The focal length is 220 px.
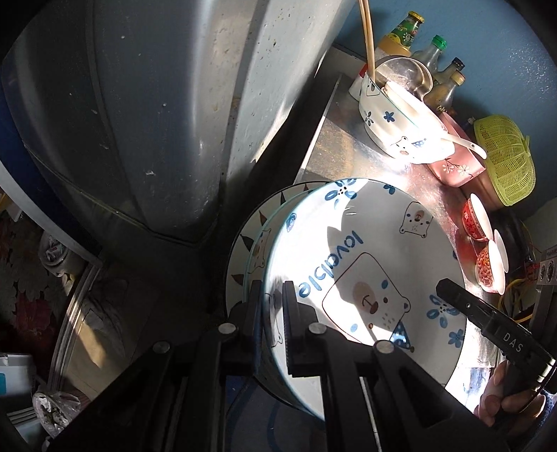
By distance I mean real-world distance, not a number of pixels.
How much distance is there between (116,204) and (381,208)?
24.3cm

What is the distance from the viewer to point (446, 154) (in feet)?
0.80

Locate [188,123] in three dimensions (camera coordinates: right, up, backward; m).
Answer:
(-0.038, 0.044, -0.080)

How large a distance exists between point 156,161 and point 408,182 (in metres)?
0.35

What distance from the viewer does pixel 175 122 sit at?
0.08m

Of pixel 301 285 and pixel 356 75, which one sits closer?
pixel 301 285

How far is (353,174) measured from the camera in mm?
267

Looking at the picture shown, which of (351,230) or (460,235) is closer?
(351,230)

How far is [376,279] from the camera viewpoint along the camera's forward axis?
16.6 centimetres

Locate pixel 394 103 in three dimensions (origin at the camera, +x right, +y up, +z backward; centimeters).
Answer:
(16.9, 18.0, -24.5)

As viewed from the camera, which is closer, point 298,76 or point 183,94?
point 183,94

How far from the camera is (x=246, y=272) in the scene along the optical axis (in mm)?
134

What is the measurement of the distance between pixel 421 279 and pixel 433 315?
1.49 inches

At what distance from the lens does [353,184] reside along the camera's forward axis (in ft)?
0.51

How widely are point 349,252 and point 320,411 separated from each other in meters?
0.12

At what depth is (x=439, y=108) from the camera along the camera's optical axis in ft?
1.09

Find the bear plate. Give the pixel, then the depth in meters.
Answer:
[366,275], 0.164 meters

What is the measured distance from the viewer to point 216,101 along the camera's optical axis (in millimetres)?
85
